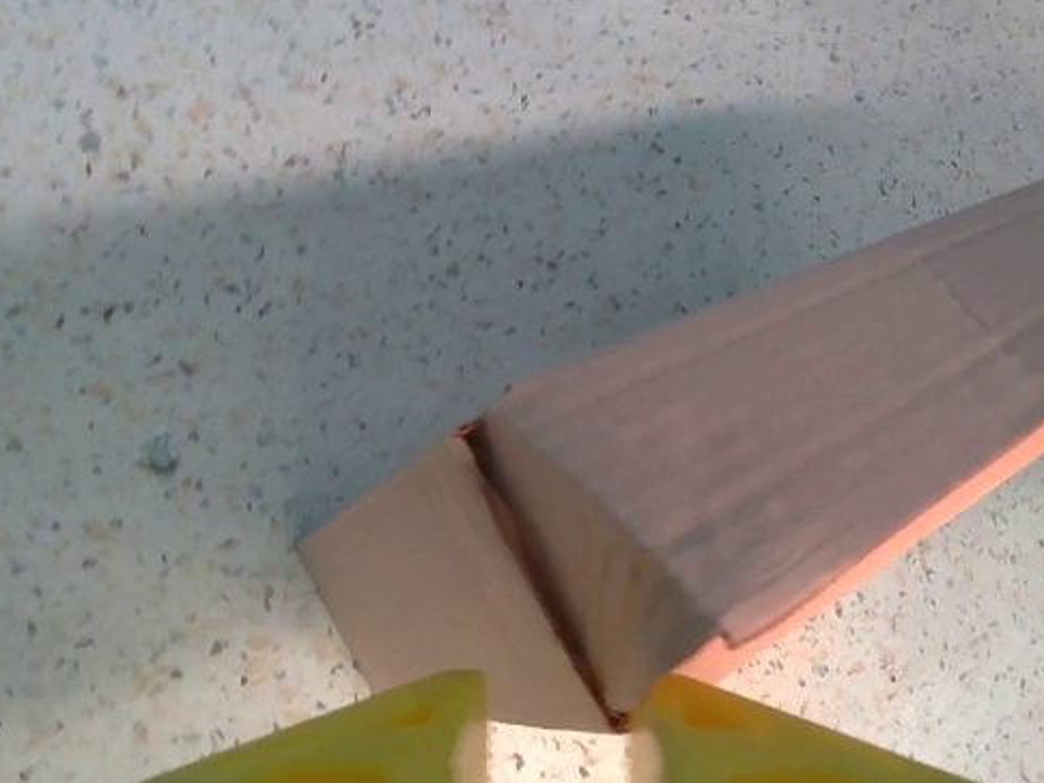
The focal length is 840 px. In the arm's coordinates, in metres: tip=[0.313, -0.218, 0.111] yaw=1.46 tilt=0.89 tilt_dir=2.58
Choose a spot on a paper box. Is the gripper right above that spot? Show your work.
Paper box: pixel (679, 493)
Going straight down, the gripper lands at: (339, 694)
Error right in the image: about 0.010 m
Error up in the image: about 0.024 m
Image right, in the arm's axes = (cos(yaw), sin(yaw)) = (cos(1.46), sin(1.46)) = (0.111, 0.994)
Image up, in the arm's axes = (-sin(yaw), cos(yaw)) = (-0.994, 0.111)
Move = error right * image right + error up * image up = 0.010 * (0.111, 0.994) + 0.024 * (-0.994, 0.111) = (-0.023, 0.013) m
Goal = tip + move = (0.313, -0.218) + (-0.023, 0.013) = (0.290, -0.205) m
Length of the move = sqrt((-0.023)^2 + 0.013^2) = 0.026 m
Lined up (within 0.02 m)? 0.026 >= 0.02, so no
